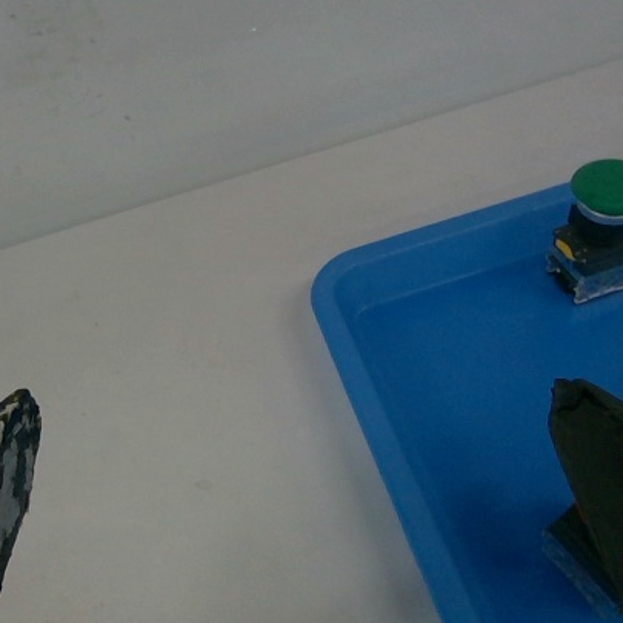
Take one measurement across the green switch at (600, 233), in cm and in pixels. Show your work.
Real span ≈ 8.0 cm
Edge pixels: (582, 301), (620, 160)
Span in the image = √((620 - 582)² + (301 - 160)²) = 146 px
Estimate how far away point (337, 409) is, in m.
0.337
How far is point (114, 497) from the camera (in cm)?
32.9
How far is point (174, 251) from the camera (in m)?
0.453
